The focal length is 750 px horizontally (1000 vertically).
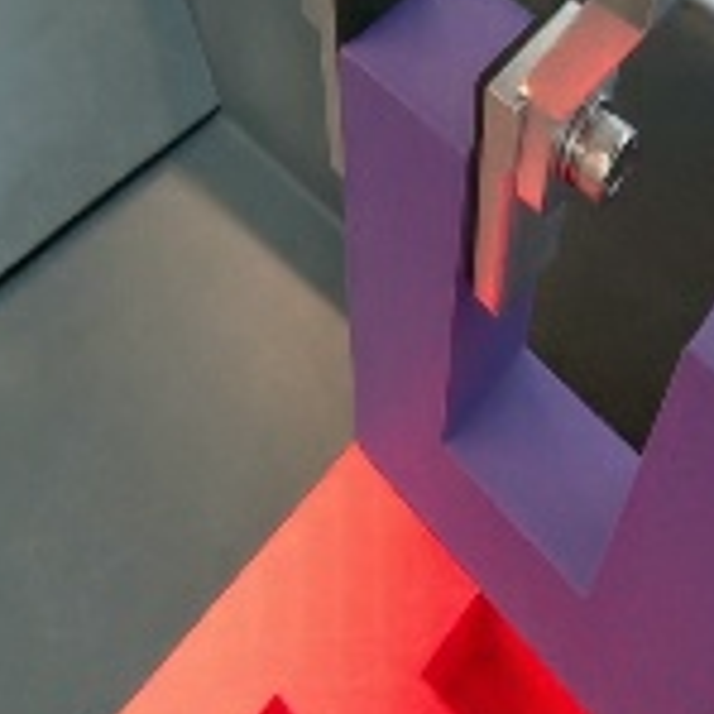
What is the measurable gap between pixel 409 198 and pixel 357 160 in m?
0.014

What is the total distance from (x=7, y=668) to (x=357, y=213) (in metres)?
0.235

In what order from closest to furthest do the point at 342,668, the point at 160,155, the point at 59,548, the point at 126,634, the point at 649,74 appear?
1. the point at 342,668
2. the point at 649,74
3. the point at 126,634
4. the point at 59,548
5. the point at 160,155

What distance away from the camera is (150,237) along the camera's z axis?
412mm

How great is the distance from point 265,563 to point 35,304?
8.00 inches

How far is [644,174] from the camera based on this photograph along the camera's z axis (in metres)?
0.277

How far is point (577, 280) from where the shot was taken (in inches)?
12.31

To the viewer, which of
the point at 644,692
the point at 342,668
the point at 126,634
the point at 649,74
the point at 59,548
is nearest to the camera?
the point at 644,692

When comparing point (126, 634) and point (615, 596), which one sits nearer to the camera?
point (615, 596)

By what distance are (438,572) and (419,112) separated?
0.156m

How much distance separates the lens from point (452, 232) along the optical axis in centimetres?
13.2

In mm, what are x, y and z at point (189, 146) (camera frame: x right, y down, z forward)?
(-98, -93, 446)

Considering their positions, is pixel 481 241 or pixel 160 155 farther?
pixel 160 155

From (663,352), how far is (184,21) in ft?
1.021

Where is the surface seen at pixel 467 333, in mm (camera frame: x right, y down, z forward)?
(23, -4, 154)

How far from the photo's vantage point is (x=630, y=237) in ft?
0.951

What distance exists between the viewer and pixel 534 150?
112mm

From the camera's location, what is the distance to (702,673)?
13.5 cm

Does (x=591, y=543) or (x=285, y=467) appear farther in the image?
(x=285, y=467)

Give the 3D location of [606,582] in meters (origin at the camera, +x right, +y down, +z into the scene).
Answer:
(0.050, 0.034, 0.147)

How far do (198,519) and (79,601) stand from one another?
0.176ft

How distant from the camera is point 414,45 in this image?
0.134 metres

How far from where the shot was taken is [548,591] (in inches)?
6.52
